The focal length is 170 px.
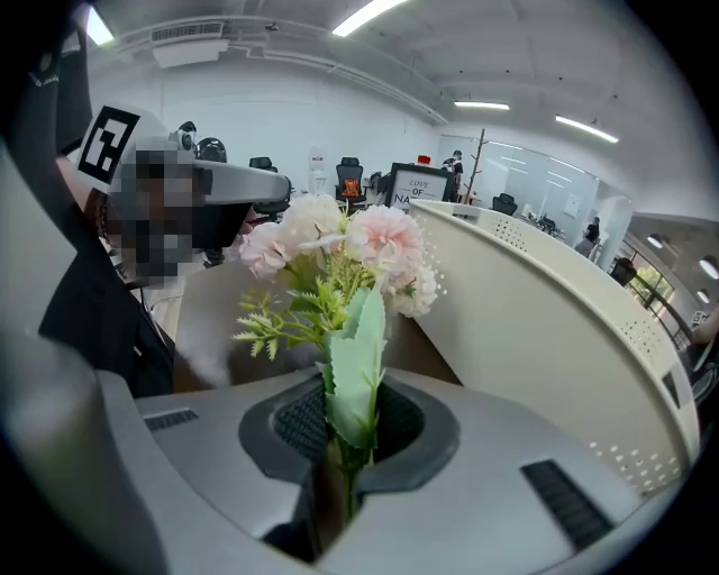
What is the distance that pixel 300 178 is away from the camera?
2851 mm

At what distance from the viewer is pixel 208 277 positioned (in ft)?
0.898

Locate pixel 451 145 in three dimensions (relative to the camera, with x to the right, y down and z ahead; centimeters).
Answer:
(273.1, -400.5, 373.2)

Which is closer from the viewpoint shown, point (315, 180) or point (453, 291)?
point (453, 291)

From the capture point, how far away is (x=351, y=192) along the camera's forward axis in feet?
10.051

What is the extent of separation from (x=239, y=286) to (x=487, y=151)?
572.0cm

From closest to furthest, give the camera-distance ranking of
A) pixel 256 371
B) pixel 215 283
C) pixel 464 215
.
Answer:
1. pixel 256 371
2. pixel 464 215
3. pixel 215 283

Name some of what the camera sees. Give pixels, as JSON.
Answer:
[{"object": "flowers", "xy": [337, 242]}]

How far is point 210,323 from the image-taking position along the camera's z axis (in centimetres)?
19.4

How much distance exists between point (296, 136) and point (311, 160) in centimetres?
52.9

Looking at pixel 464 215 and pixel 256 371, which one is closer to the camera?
pixel 256 371

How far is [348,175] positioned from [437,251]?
11.469 feet

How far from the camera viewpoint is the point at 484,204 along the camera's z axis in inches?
144.12

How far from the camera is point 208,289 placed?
24.9 centimetres

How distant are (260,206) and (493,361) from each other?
2804 millimetres

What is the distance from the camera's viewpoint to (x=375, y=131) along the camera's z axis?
3048 millimetres

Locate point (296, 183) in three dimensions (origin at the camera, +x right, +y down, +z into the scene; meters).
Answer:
(-1.157, -1.907, 2.867)

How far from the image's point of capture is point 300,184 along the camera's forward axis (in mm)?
2920
